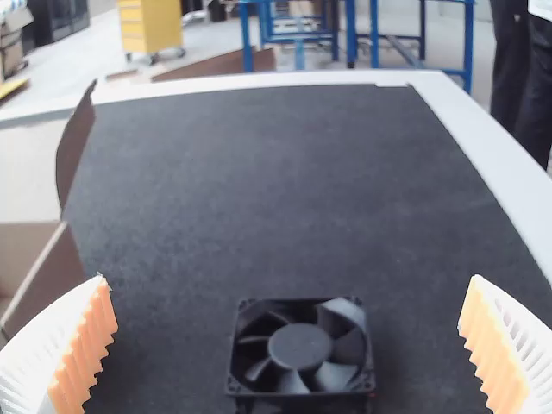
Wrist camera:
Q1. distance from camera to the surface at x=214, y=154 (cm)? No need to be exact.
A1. Looks like 66cm.

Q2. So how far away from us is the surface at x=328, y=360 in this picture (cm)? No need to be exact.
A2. About 30cm from the camera.

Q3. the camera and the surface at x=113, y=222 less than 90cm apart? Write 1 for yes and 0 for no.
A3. 1

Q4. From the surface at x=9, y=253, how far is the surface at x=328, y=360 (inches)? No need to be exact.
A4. Just about 12in.

